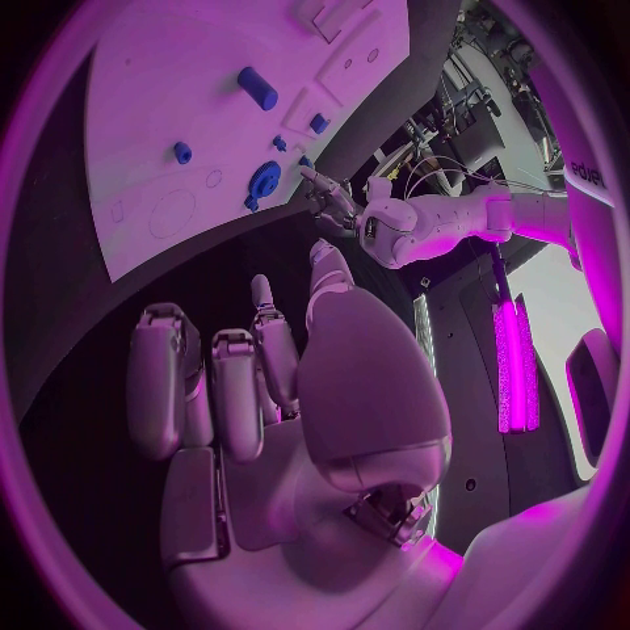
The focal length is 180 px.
How much distance separates the camera from point (171, 184), in cm?
Answer: ~12.9 centimetres
How far does point (171, 184) sit from point (306, 134), in cm?
Answer: ~20.4 centimetres
How far off is point (225, 131) from whoever took this picture, in cm?
Answer: ~13.1 centimetres
